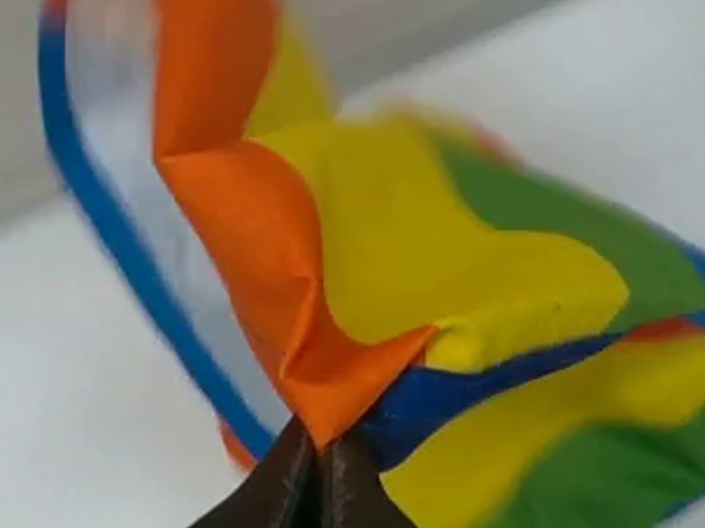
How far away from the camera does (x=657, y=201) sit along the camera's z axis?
0.616 meters

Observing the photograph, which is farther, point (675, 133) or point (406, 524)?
point (675, 133)

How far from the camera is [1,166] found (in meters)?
0.585

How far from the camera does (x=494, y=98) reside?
0.647 metres

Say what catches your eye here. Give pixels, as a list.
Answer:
- shorts [478,254]

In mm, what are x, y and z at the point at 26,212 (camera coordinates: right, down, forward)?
(-219, -34, 619)

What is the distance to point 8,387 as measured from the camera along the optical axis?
57.4 cm

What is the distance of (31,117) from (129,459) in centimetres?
21.6

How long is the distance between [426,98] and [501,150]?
6.4 cm

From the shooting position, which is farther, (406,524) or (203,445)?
(203,445)

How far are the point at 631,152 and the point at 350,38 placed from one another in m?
0.211

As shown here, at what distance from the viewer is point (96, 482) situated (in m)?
0.551

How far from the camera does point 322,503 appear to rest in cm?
10.8

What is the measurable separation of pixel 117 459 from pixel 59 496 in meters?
0.041

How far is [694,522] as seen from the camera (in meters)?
0.538

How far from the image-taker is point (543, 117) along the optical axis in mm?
641

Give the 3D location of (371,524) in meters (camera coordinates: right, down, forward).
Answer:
(0.002, 0.027, 0.094)
